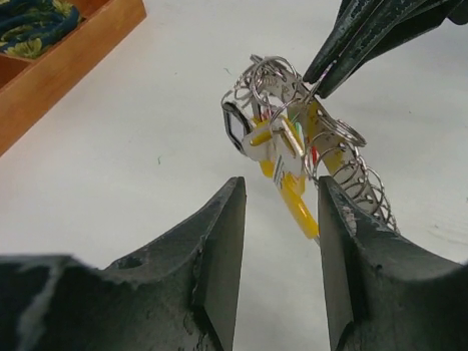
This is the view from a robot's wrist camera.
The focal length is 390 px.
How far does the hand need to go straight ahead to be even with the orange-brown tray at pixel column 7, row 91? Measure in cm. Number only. 17.5
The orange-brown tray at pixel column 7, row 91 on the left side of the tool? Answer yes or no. yes
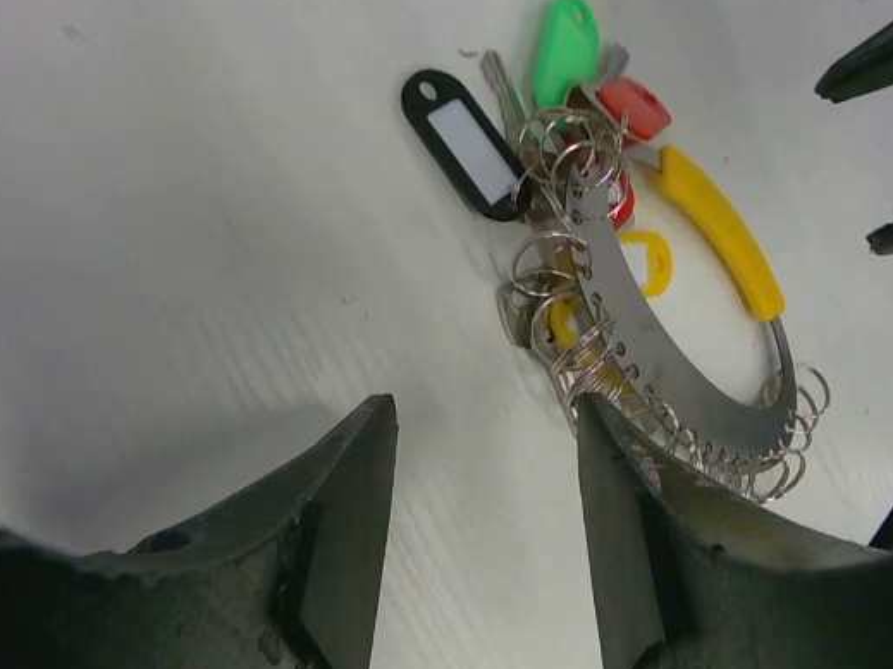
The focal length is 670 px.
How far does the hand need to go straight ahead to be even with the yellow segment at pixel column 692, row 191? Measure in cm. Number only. 10.0
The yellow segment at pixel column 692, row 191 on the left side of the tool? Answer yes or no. no
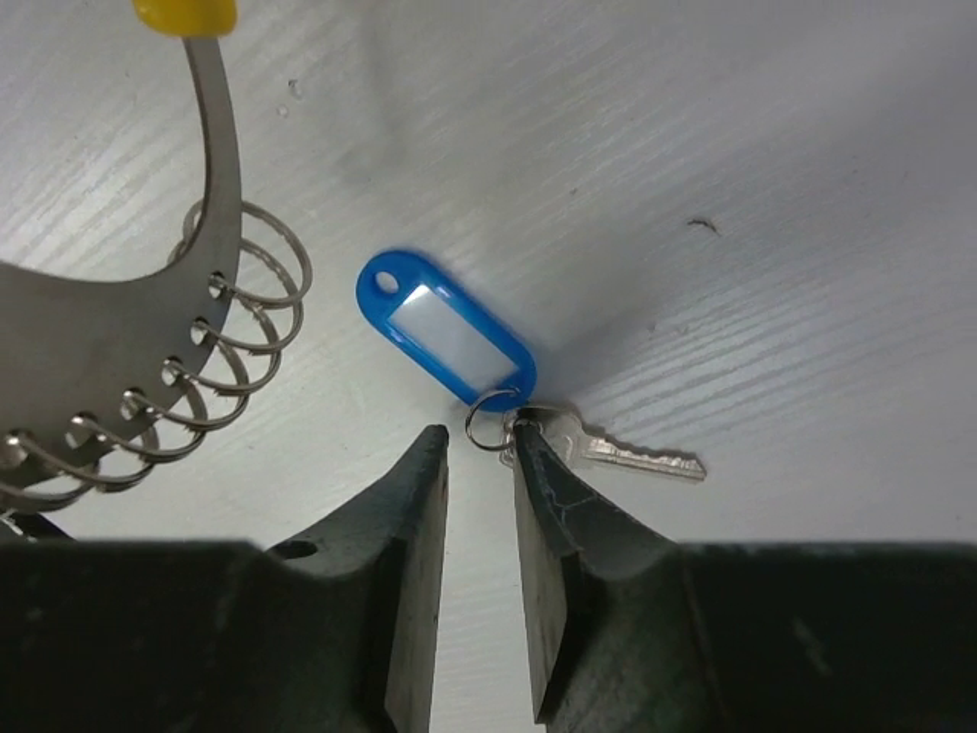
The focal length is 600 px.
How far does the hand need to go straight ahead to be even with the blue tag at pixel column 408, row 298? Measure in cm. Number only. 1.6
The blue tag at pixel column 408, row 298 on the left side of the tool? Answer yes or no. yes
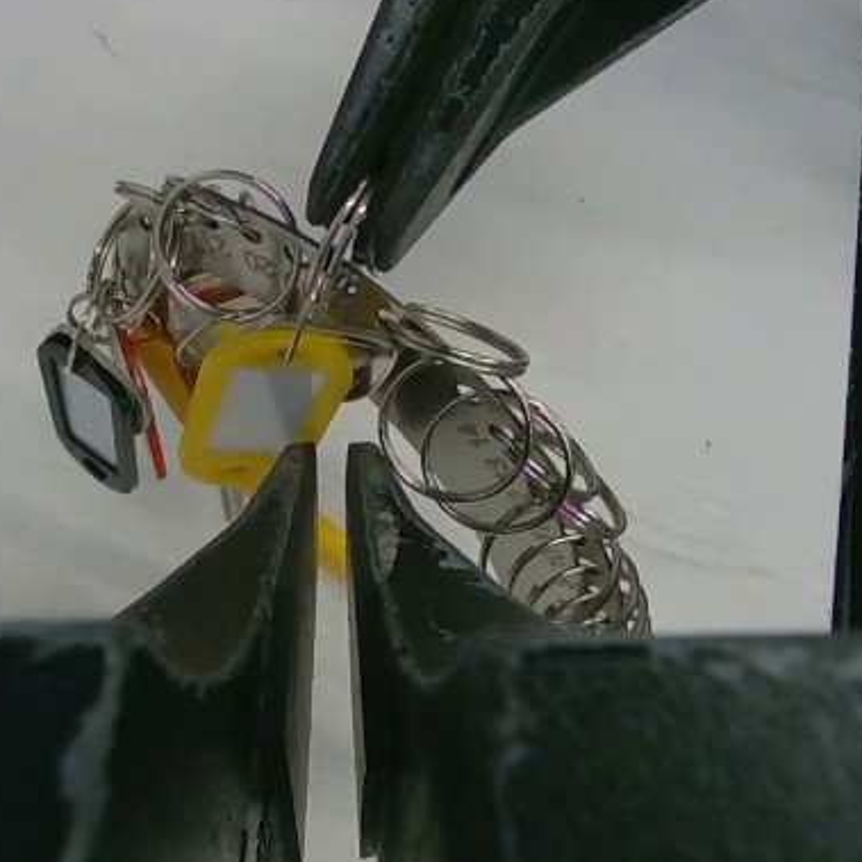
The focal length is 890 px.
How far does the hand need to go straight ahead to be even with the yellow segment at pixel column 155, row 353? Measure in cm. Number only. 1.0
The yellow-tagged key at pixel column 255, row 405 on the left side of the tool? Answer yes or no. yes
